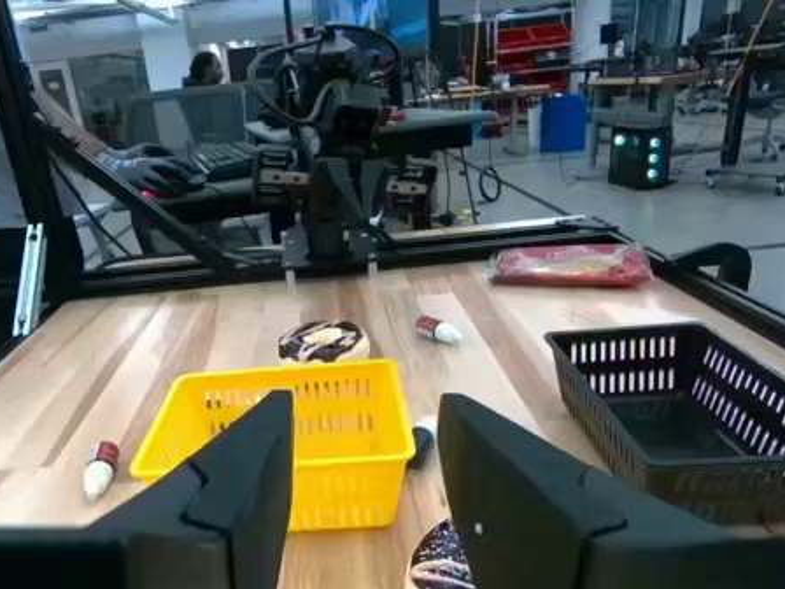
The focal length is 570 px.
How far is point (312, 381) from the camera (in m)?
0.390
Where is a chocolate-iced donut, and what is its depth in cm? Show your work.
Position in the image: (323, 342)
Endpoints: (279, 343), (368, 340)
Apparent size = √((368 − 279)² + (343 − 340)²) = 89 px
Physical size ≈ 7.8 cm
Depth = focal length × physical size ÷ apparent size = 570 × 7.8 ÷ 89 = 50.0 cm
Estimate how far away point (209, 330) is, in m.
0.621
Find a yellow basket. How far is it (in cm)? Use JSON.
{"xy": [361, 498], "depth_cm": 30.1}
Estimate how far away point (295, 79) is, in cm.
59.7
